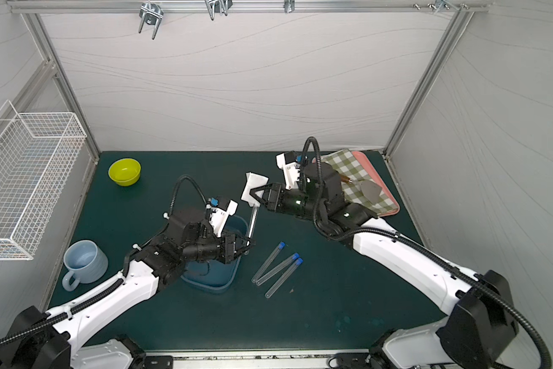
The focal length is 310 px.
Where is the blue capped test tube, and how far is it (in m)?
(282, 245), 0.968 m
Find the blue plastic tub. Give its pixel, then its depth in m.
(211, 277), 0.902 m
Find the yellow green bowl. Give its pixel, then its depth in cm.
(124, 172), 113.9 cm
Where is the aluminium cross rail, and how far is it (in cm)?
(153, 6), 78.9 cm
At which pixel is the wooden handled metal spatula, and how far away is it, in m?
(372, 189), 1.104 m
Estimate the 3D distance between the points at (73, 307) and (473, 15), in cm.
116.9
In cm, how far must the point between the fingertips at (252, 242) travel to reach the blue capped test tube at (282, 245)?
24.4
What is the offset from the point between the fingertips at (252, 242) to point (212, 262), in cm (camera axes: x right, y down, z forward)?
-9.4, 3.3, -6.0
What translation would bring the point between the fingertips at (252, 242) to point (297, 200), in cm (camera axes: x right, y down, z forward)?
9.3, -10.9, -7.9
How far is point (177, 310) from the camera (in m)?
0.851
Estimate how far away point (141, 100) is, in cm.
109.6
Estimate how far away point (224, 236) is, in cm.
67.0
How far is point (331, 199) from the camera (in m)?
0.605
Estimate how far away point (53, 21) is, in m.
0.873
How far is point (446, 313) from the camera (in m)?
0.458
